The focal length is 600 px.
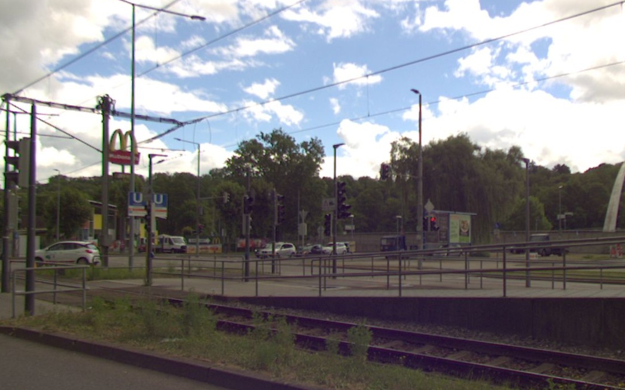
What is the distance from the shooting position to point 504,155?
71.0 m

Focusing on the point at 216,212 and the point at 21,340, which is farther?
the point at 216,212

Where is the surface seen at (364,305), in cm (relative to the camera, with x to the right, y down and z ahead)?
(110, 223, 1223)

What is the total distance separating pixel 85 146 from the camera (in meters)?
28.1

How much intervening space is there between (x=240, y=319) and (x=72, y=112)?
1859 centimetres

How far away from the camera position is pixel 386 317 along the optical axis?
462 inches

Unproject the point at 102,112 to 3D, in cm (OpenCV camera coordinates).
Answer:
(-943, -362, 2854)

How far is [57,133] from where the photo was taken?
2739 cm

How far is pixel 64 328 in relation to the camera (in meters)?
9.52

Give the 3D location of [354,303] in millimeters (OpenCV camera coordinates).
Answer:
(905, 2231, 12428)

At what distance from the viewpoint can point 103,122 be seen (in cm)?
2861

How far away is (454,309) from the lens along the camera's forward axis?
34.6 ft

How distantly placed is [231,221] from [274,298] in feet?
190

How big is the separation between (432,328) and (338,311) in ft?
8.35

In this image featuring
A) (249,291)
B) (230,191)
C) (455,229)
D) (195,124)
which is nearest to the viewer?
(249,291)

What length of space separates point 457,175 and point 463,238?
13425mm

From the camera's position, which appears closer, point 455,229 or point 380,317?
point 380,317

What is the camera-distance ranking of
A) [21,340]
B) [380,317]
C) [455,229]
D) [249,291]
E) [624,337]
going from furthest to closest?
[455,229] → [249,291] → [380,317] → [21,340] → [624,337]

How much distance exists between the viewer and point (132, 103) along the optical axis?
2568cm

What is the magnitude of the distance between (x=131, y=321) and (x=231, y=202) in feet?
202

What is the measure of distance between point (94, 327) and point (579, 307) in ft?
25.3

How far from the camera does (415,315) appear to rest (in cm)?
1124

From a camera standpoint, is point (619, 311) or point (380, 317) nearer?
point (619, 311)
